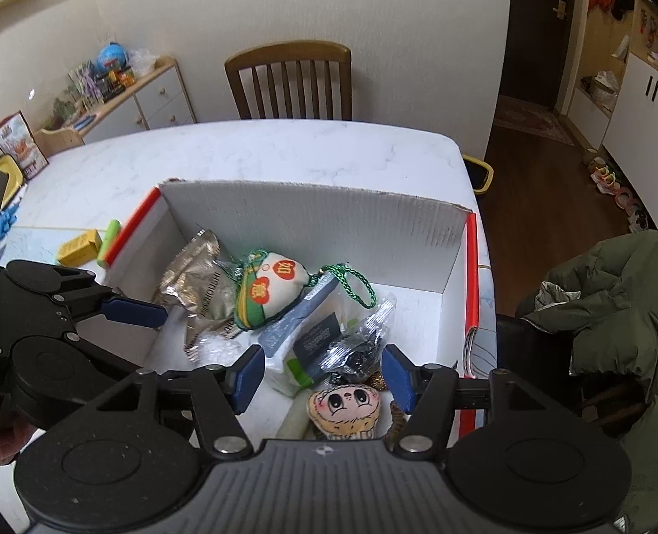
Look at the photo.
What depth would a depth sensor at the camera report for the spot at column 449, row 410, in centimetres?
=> 6.9 cm
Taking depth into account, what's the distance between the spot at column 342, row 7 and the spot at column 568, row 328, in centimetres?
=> 114.3 cm
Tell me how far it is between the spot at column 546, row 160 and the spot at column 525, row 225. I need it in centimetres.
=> 77.0 cm
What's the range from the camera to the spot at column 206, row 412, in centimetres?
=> 6.6 cm
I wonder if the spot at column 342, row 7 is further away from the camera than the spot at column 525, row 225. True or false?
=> false
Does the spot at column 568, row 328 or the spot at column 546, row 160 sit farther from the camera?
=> the spot at column 546, row 160
